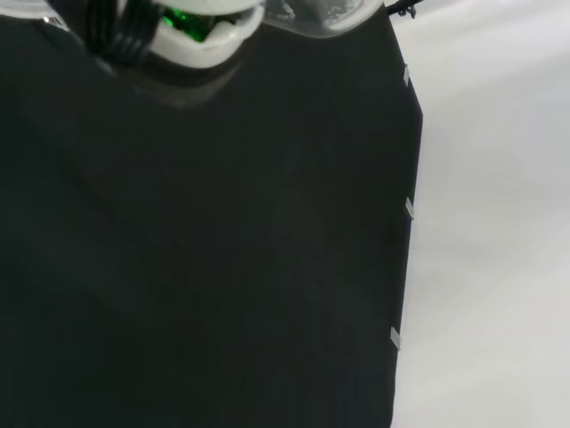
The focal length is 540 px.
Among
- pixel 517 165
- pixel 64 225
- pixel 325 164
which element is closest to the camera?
pixel 64 225

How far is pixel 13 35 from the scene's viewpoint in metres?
0.308

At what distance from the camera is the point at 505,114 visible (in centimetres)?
100.3

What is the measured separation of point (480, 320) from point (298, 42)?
0.477 m

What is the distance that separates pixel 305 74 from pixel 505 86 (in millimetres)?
563

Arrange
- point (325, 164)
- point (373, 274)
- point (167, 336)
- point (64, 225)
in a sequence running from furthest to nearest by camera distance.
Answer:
point (373, 274) → point (325, 164) → point (167, 336) → point (64, 225)

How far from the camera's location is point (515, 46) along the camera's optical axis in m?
1.088

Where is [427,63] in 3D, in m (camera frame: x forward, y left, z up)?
(1.196, -0.307, 0.331)

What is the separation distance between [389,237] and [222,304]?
461 mm

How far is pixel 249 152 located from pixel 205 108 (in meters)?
0.072

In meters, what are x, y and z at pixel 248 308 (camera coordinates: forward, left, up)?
(0.491, 0.036, -0.084)

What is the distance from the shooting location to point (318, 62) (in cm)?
68.0

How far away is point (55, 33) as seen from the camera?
0.333 metres

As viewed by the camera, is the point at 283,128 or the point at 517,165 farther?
the point at 517,165

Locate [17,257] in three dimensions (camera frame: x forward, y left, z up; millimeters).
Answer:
(297, 146, -23)

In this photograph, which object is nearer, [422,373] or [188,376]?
[188,376]

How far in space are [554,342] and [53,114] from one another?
68.1 cm

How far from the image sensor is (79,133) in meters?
0.342

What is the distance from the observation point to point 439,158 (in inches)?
40.35

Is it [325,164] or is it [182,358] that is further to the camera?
[325,164]

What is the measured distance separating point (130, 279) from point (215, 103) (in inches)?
7.18

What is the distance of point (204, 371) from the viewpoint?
0.428 metres

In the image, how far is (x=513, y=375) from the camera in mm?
736
